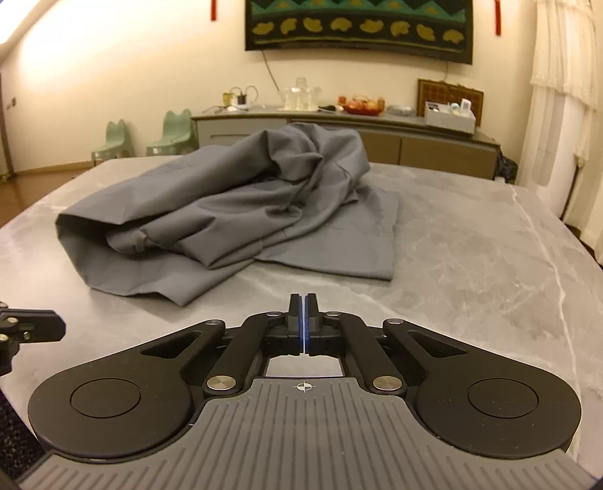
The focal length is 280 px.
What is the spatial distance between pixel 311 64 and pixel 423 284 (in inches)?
69.15

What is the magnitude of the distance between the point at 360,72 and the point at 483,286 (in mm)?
1703

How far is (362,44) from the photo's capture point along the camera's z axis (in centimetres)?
135.9

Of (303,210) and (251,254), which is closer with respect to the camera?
(251,254)

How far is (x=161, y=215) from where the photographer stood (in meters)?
0.29

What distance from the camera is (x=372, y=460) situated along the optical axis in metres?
0.04

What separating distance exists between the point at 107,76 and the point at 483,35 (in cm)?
305.1

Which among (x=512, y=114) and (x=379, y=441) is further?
(x=512, y=114)

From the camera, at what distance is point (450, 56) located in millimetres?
1278

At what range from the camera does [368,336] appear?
0.269ft

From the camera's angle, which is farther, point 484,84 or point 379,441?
point 484,84

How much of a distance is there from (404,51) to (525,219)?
1.46 m

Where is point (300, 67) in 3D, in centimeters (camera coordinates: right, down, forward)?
(-5.0, -114.8, 158.3)

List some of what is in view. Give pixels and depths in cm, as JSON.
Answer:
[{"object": "garment", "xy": [234, 218], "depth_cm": 29.0}]

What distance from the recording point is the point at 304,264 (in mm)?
305

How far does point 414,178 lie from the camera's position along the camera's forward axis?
0.54 meters

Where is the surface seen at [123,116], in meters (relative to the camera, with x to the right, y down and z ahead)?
(-1.667, -1.131, 1.933)

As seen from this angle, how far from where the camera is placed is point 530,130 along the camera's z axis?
126.1 cm
